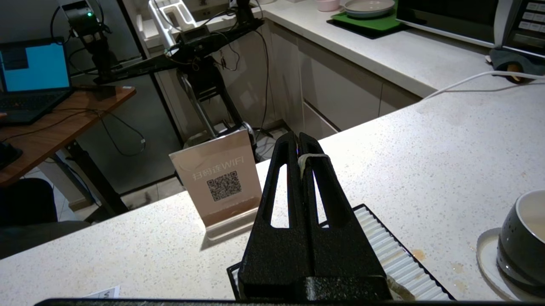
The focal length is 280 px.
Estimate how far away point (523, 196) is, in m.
0.300
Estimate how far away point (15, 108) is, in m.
0.968
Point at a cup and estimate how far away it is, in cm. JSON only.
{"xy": [521, 241], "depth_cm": 28.3}
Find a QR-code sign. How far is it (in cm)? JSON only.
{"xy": [224, 186], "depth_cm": 40.3}
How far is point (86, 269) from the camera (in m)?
0.418
